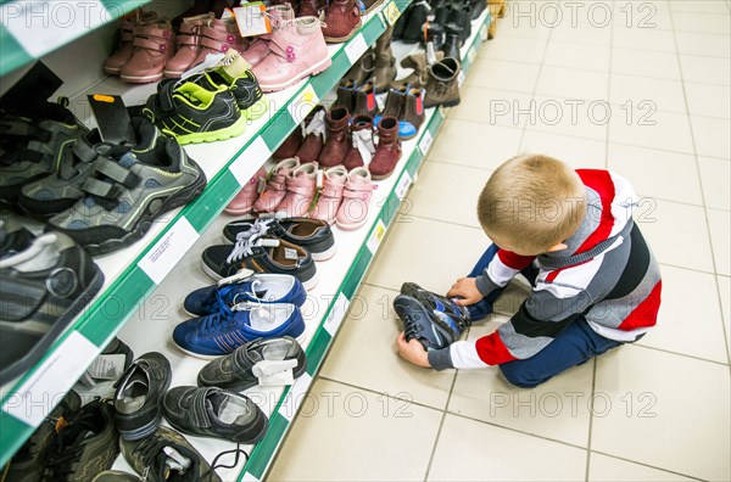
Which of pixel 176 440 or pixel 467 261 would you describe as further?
pixel 467 261

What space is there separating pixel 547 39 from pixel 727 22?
1425 millimetres

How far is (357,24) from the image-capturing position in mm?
1423

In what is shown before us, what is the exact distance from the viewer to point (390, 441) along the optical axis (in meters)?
1.34

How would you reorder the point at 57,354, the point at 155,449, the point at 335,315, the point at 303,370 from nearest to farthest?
the point at 57,354, the point at 155,449, the point at 303,370, the point at 335,315

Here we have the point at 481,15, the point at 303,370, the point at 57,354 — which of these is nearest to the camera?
the point at 57,354

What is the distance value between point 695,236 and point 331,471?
5.38ft

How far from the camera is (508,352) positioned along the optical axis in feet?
4.08

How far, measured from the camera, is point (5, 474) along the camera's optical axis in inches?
35.4

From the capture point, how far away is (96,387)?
1.14 meters

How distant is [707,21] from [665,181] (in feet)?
7.38

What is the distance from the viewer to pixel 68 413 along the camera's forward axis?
103 centimetres

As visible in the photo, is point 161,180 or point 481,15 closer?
point 161,180

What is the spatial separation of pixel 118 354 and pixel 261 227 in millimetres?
484

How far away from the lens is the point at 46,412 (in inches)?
24.8

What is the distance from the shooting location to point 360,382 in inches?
57.8

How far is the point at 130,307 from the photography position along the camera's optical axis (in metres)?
0.73

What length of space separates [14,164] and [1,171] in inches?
0.9

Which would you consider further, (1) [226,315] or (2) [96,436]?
(1) [226,315]

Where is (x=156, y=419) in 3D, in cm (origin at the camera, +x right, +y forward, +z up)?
(-46, 104, -39)

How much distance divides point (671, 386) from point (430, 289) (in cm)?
80

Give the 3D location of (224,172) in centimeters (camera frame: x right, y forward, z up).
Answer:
(-28, 94, 14)

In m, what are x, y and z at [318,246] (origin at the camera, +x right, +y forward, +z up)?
(-0.14, 1.37, -0.02)
